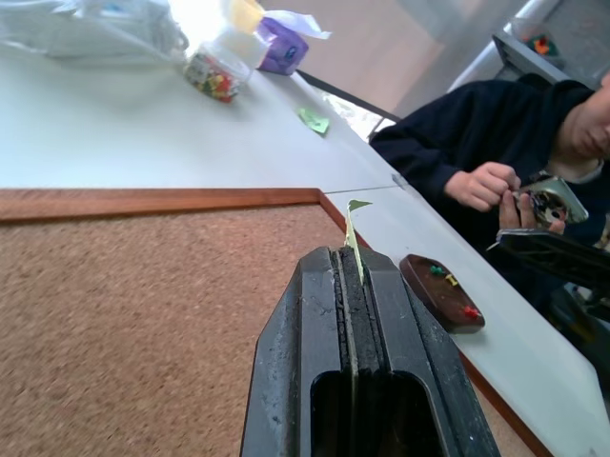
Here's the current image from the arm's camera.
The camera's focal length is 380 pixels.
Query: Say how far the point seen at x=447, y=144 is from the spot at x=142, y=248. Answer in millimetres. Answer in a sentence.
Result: The point seen at x=447, y=144 and the spot at x=142, y=248 are 755 mm apart.
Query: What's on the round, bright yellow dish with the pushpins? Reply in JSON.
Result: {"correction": "The thing with the pushpins is dark brown and oblong, not round and bright yellow."}
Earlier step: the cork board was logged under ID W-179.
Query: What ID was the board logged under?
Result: W-179
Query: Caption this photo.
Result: Gripper over a framed cork board
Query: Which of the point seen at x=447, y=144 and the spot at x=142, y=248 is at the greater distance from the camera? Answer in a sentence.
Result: Between the point seen at x=447, y=144 and the spot at x=142, y=248, the object deeper in the scene is the point seen at x=447, y=144.
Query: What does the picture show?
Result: A black gripper holds a thin light green piece above a wood-framed cork board on a white table, while a person in dark clothing handles a device nearby.
